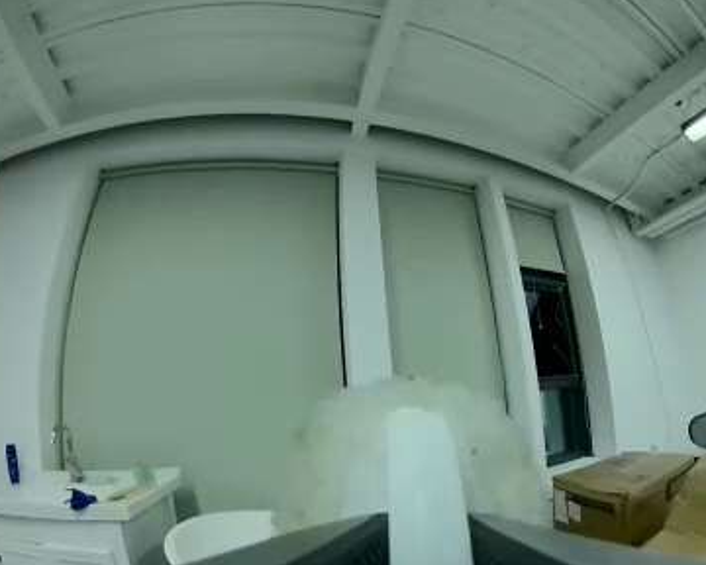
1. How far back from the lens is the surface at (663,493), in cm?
Estimated at 59.4 cm.
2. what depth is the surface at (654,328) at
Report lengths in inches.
Approximately 69.7 in.
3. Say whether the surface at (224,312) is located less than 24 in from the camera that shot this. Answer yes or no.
no
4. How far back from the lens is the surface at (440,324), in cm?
I'd estimate 163.0 cm.
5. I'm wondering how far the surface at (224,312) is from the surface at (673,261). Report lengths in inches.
Close to 149.5 in.
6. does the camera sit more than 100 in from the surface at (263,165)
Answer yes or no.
no
